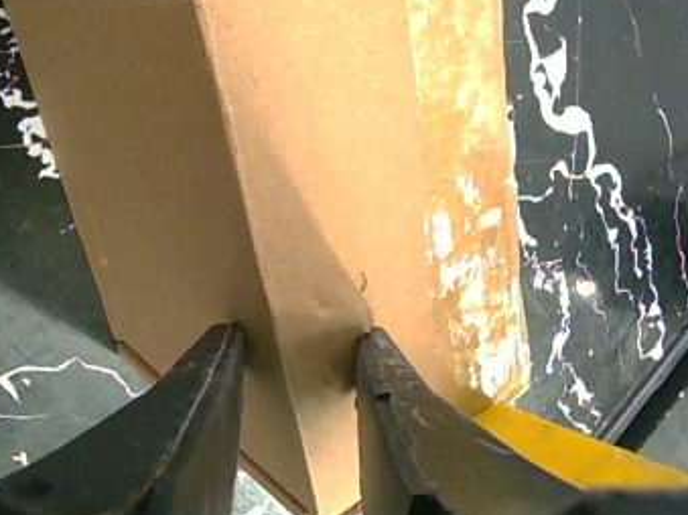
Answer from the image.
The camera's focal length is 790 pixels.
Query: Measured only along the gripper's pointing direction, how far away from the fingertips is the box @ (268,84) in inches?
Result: 0.5
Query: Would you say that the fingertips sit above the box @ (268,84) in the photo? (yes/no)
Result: no
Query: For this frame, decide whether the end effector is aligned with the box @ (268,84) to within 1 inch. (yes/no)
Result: no
